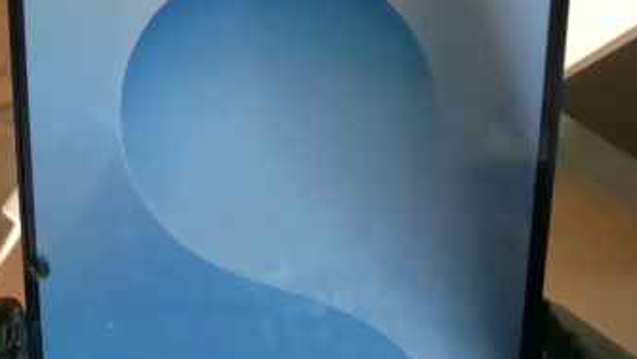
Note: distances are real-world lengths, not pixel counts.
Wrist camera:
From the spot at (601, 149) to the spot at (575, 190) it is 7.5 centimeters.
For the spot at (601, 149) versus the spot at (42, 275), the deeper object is the spot at (601, 149).
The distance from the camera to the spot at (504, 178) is 8.7 centimeters.
